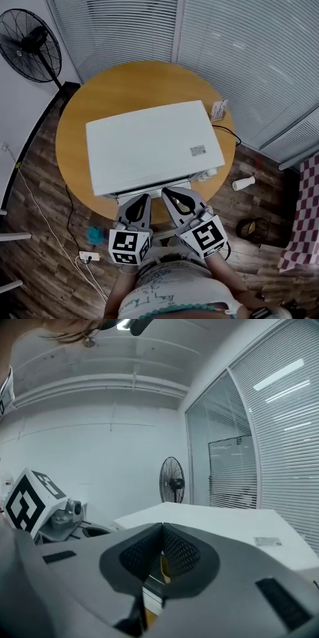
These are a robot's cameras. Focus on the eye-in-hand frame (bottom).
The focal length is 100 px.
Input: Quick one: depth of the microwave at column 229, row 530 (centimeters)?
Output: I'd estimate 16.5 cm.
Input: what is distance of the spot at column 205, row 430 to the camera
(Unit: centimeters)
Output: 119.9 cm from the camera.
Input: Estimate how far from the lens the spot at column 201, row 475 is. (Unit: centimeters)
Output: 136.3 cm from the camera.
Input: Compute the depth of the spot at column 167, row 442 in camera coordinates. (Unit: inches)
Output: Depth: 71.4 in.
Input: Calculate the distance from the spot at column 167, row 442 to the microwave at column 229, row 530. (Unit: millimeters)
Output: Roughly 1833 mm.
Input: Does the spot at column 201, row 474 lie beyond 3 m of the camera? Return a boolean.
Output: False
